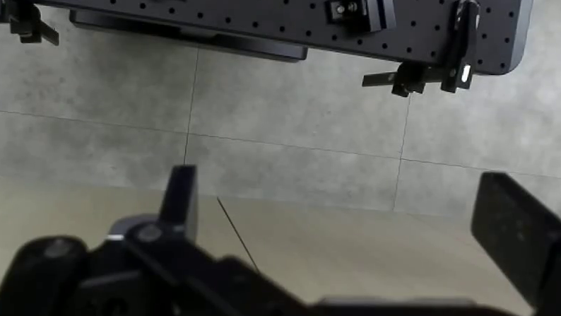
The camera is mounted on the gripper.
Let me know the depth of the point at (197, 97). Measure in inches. Roughly 53.4 inches.
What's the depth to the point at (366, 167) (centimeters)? Roughly 149.9 centimeters.
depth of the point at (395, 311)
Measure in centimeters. Roughly 10.0 centimeters.
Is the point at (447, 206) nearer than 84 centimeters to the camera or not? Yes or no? No.
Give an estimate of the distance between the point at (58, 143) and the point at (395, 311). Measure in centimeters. Roughly 132.9 centimeters.
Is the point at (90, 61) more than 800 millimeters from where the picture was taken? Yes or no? Yes.
